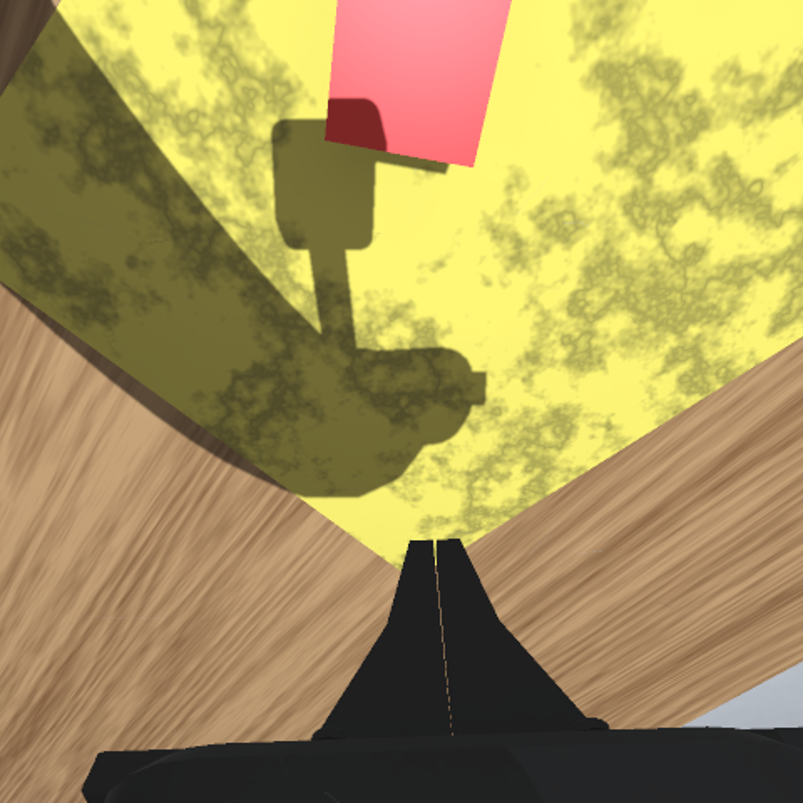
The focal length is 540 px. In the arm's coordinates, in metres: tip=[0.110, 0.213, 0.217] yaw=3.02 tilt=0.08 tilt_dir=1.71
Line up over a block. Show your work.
Block: pixel (414, 76)
Spot straight below the gripper: (406, 311)
Error right in the picture: about 0.004 m
Error up in the picture: about 0.093 m
Picture right, in the arm's axes = (cos(yaw), sin(yaw)) = (cos(3.02), sin(3.02)) = (-0.993, 0.121)
Picture up, in the arm's axes = (-sin(yaw), cos(yaw)) = (-0.121, -0.993)
Move = error right * picture right + error up * picture up = 0.004 * (-0.993, 0.121) + 0.093 * (-0.121, -0.993) = (-0.015, -0.092) m
Target = tip + move = (0.110, 0.213) + (-0.015, -0.092) = (0.095, 0.121) m
Length of the move = sqrt((-0.015)^2 + (-0.092)^2) = 0.093 m
Lined up to begin with (within 0.02 m)? 0.093 >= 0.02, so no
